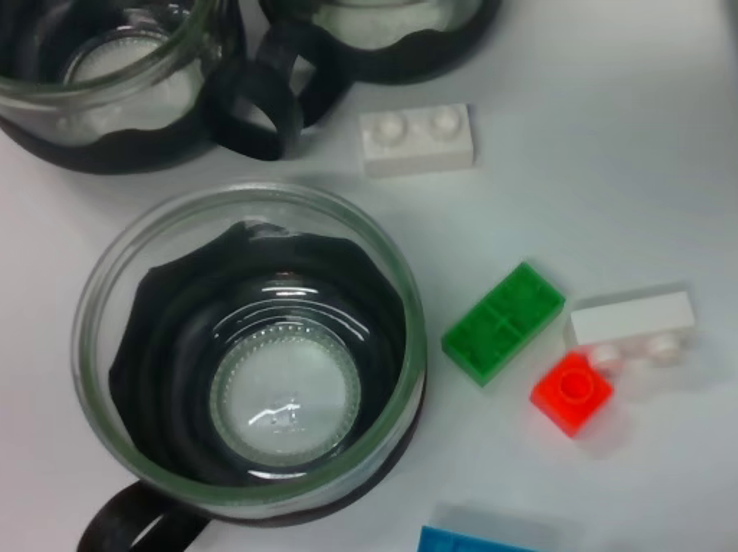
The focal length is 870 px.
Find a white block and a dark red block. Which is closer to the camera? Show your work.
White block: pixel (423, 140), depth: about 25.2 cm
Dark red block: pixel (573, 391), depth: about 22.6 cm
Depths: 22.6 < 25.2
Closer to the camera: dark red block
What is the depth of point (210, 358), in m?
0.222
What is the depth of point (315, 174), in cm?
25.9
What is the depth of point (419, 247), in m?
0.251
